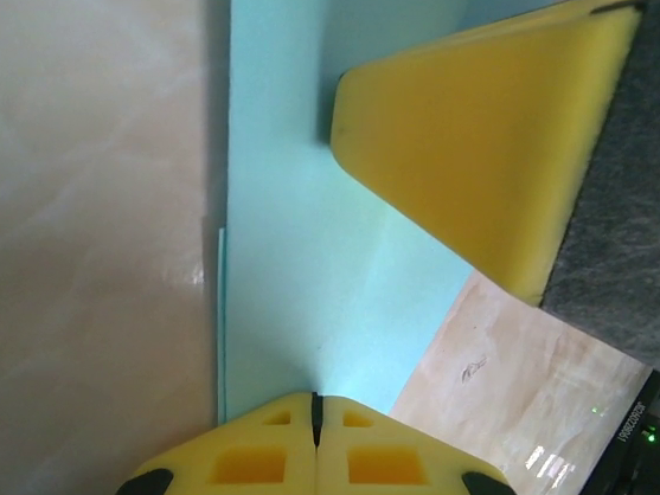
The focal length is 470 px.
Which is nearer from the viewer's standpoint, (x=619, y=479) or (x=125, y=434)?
(x=125, y=434)

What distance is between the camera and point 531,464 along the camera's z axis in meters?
0.22

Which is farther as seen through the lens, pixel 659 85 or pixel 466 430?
pixel 466 430

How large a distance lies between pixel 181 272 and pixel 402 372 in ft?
0.23

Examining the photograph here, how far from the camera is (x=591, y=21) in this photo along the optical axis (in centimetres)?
4.8

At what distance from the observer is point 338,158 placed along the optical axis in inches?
3.00

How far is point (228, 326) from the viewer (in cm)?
7.6

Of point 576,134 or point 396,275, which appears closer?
point 576,134

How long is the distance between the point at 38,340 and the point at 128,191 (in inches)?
0.85

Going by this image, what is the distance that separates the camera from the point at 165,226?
64mm

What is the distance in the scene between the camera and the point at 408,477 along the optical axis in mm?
72

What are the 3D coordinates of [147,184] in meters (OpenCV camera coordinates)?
(-0.024, -0.008, 0.060)

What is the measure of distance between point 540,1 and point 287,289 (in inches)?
3.78

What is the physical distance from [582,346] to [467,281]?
0.13 m

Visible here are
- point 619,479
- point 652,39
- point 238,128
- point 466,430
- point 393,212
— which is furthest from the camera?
point 619,479

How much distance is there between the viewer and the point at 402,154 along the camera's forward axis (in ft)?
0.22

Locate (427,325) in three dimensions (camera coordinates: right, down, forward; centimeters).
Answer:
(2.5, 2.0, 11.9)

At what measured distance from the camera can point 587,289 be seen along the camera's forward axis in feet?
0.19

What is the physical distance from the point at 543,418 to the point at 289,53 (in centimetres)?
20.7

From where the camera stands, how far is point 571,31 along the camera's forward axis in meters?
0.05

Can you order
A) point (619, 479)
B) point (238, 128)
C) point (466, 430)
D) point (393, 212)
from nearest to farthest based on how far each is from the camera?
point (238, 128)
point (393, 212)
point (466, 430)
point (619, 479)

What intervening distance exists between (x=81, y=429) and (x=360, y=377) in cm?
5.9

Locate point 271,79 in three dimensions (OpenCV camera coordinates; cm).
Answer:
(-0.9, -2.5, 6.9)
